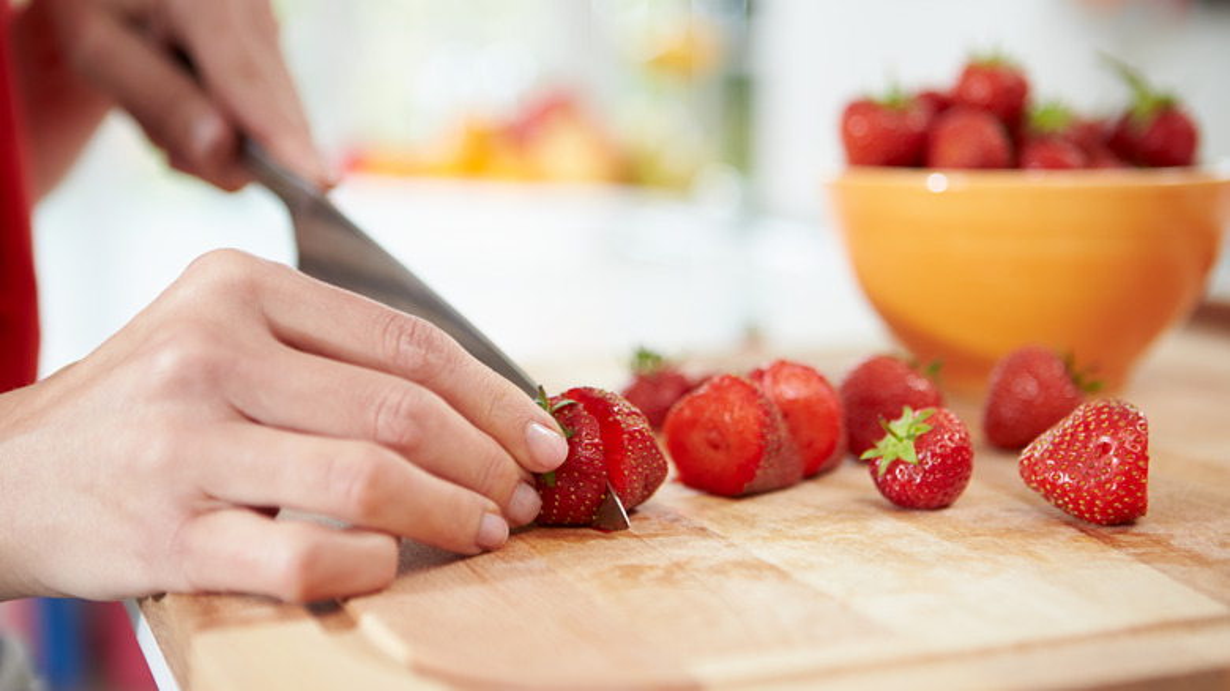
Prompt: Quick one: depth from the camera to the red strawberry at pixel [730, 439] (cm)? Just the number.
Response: 47.2

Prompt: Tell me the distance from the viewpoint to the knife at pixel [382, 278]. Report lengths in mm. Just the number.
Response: 490

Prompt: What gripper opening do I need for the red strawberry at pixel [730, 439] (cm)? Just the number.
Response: 3.2

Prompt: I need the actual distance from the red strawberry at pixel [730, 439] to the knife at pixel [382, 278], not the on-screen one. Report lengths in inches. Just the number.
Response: 4.3

